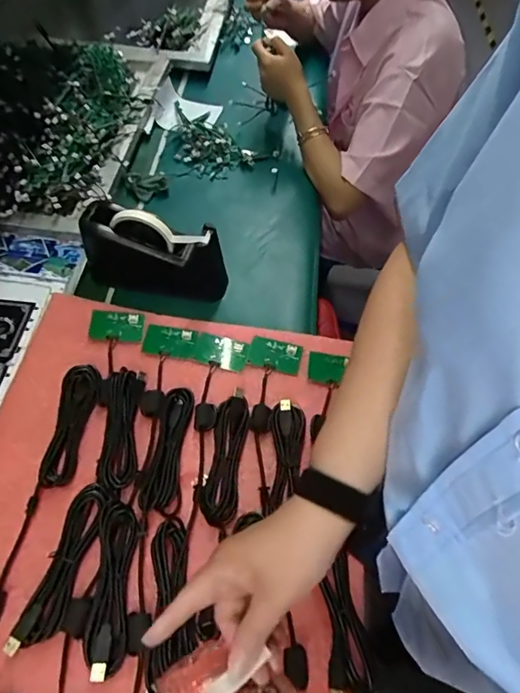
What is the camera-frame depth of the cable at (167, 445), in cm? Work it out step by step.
Edges: (175, 388), (157, 511)
Physical span across the line of sight ≈ 14.3 cm
Span in the image = √((175 − 157)² + (511 − 388)²) = 124 px
Focal length ≈ 460 px
Distance = focal length × physical span ÷ span in the image = 460 × 14.3 ÷ 124 = 53.0 cm
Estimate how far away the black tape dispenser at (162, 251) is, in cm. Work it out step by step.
Edges: (80, 235), (226, 272)
Physical span across the line of sight ≈ 21.5 cm
Span in the image = √((226 − 80)² + (272 − 235)²) = 151 px
Distance = focal length × physical span ÷ span in the image = 460 × 21.5 ÷ 151 = 65.5 cm
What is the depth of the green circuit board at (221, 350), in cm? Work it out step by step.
Edges: (195, 345), (247, 359)
Physical span across the line of sight ≈ 7.1 cm
Span in the image = √((247 − 195)² + (359 − 345)²) = 54 px
Distance = focal length × physical span ÷ span in the image = 460 × 7.1 ÷ 54 = 60.5 cm
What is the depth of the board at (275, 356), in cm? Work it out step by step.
Edges: (248, 349), (300, 361)
Physical span across the line of sight ≈ 7.1 cm
Span in the image = √((300 − 248)² + (361 − 349)²) = 53 px
Distance = focal length × physical span ÷ span in the image = 460 × 7.1 ÷ 53 = 61.6 cm
